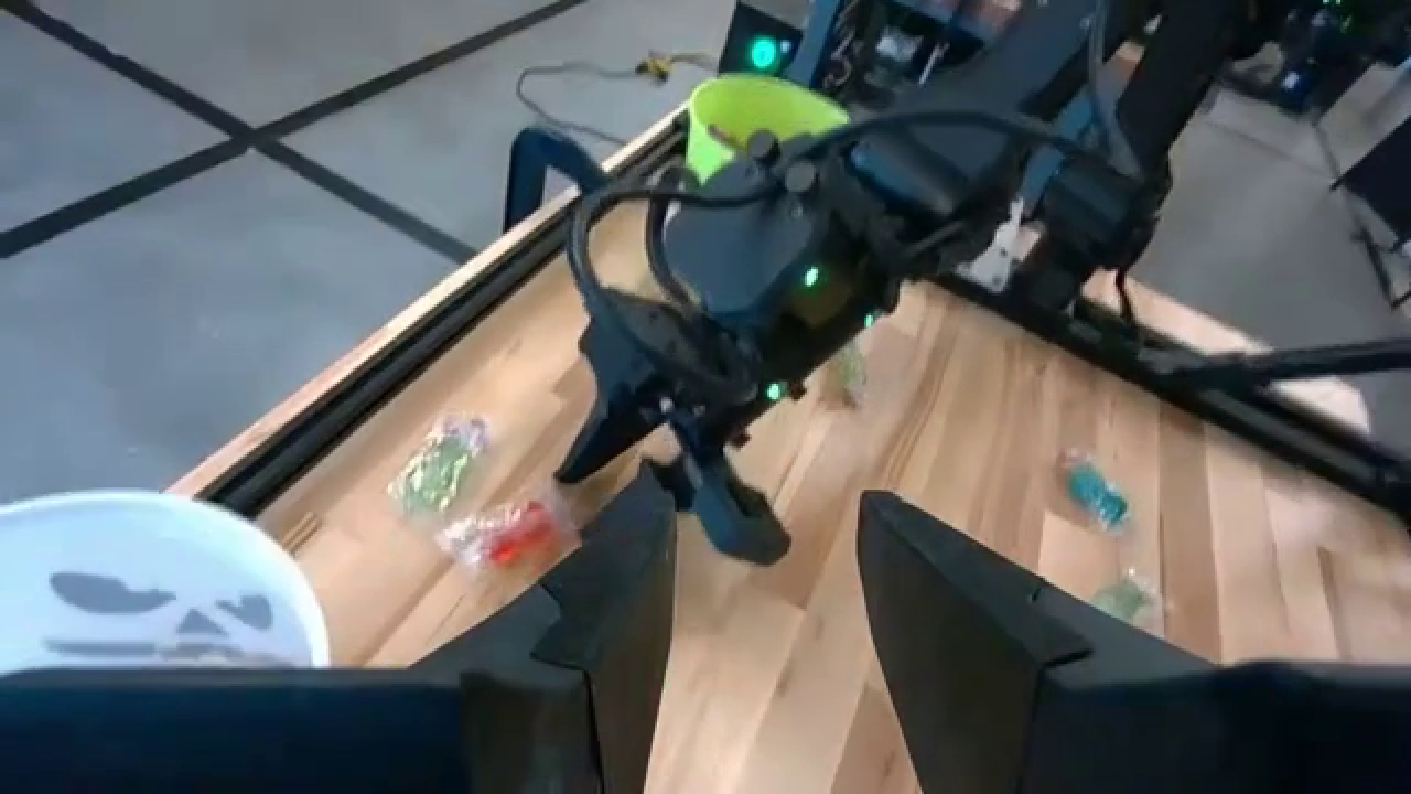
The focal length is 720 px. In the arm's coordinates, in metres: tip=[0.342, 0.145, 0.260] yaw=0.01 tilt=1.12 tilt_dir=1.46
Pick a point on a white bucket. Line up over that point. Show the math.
White bucket: at (133, 607)
Where the gripper would land: below the picture
Offset right in the picture: about -0.190 m
Offset up in the picture: about 0.070 m
Picture right, in the arm's axes = (cos(yaw), sin(yaw)) = (cos(0.01), sin(0.01)) = (1.000, 0.010)
Picture up, in the arm's axes = (-sin(yaw), cos(yaw)) = (-0.010, 1.000)
Move = offset right * picture right + offset up * picture up = -0.190 * (1.000, 0.010) + 0.070 * (-0.010, 1.000) = (-0.191, 0.068) m
New position = tip + move = (0.342, 0.145) + (-0.191, 0.068) = (0.151, 0.213) m
Length of the move = sqrt((-0.191)^2 + 0.068^2) = 0.203 m
Lined up before moving (within 0.02 m)? 0.203 >= 0.02, so no
